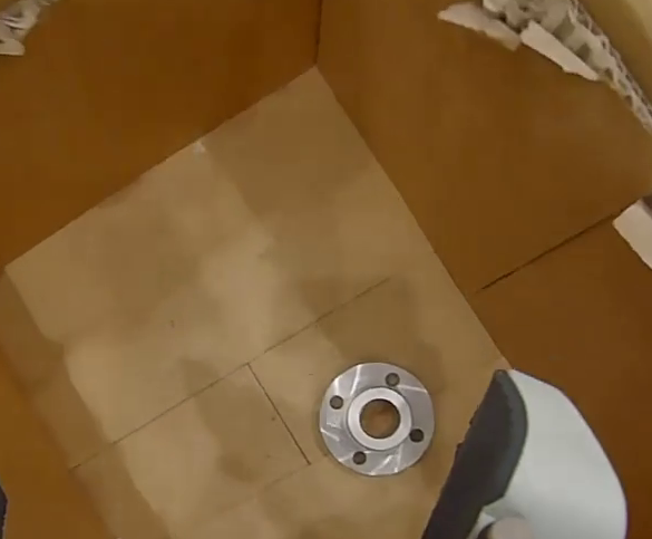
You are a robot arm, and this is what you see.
From the camera, how far is the surface at (492, 71)? [centimeters]
17.1 centimetres
What's the depth of the surface at (117, 161) in this frame? [centimeters]
25.5 centimetres
How far away does the surface at (25, 157) sit from the point where this was shot? [centimeters]
21.2 centimetres
Where along the depth axis is the surface at (631, 432), counting from the camera? [centimeters]
20.1 centimetres
Which object has the greater depth, the surface at (430, 44) or the surface at (299, 121)?
The surface at (299, 121)
